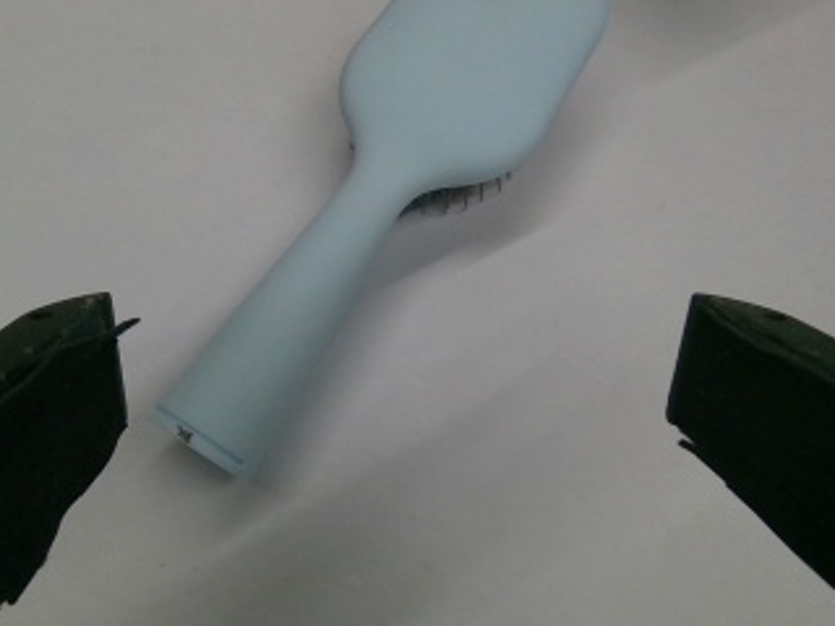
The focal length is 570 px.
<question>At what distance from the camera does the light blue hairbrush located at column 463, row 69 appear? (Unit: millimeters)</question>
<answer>Roughly 185 millimeters</answer>
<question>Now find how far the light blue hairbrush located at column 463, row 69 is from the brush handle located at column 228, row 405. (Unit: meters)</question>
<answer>Roughly 0.131 meters</answer>
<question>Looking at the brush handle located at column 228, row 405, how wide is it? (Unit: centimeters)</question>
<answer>Roughly 2.5 centimeters</answer>
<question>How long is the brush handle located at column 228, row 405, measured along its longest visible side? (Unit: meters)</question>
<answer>Roughly 0.097 meters</answer>
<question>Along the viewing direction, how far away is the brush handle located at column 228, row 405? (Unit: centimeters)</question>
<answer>Roughly 14.1 centimeters</answer>
